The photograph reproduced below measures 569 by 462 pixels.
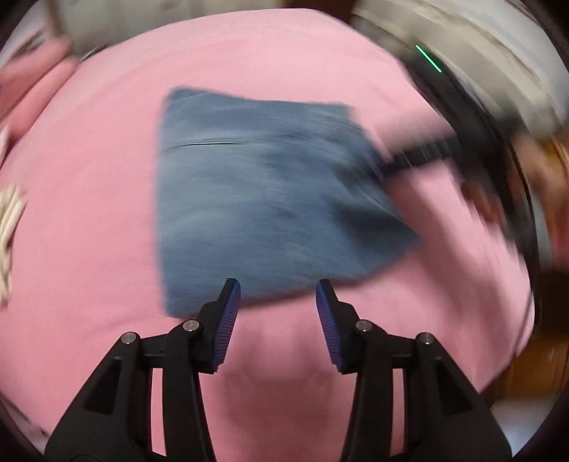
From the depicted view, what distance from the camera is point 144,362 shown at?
0.06m

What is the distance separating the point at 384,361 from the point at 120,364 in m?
0.10

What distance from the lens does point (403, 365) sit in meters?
0.07

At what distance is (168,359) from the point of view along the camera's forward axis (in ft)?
0.19

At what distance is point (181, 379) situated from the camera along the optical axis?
51 mm

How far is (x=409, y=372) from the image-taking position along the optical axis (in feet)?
0.20

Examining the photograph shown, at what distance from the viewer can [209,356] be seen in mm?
66

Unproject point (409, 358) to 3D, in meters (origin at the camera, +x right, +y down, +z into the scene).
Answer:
(0.051, 0.052, 0.066)

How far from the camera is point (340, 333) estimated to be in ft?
0.26

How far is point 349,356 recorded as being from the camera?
6.8cm

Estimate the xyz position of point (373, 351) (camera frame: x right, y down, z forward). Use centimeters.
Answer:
(3.2, 4.4, 6.5)

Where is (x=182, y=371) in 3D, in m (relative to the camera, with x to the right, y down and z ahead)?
(-0.033, 0.046, 0.054)

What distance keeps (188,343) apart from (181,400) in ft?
0.09

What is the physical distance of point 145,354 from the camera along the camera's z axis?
63 millimetres
